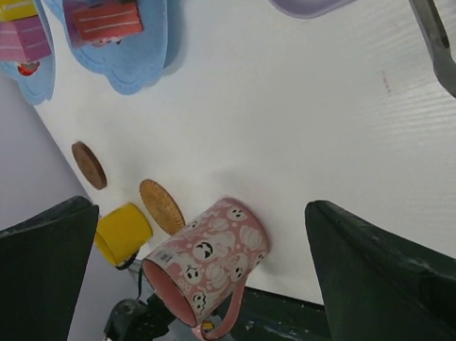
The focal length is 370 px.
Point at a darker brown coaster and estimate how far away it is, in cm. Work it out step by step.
Position in the image: (90, 167)
Opposite edges: (75, 144), (104, 188)
Apparent span = √((104 - 75)² + (188 - 144)²) = 53 px
Real span ≈ 10.5 cm
Distance = focal length × real span / apparent span = 370 × 10.5 / 53 = 73.3 cm
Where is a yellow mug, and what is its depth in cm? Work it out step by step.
Position in the image: (124, 231)
Opposite edges: (100, 249), (144, 217)
Apparent span = √((144 - 100)² + (249 - 217)²) = 54 px
Real span ≈ 9.9 cm
Distance = focal length × real span / apparent span = 370 × 9.9 / 54 = 67.8 cm
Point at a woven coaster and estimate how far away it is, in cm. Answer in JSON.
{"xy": [163, 209], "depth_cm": 57.8}
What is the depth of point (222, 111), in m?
0.360
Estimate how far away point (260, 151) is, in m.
0.348
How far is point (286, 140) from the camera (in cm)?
31.5
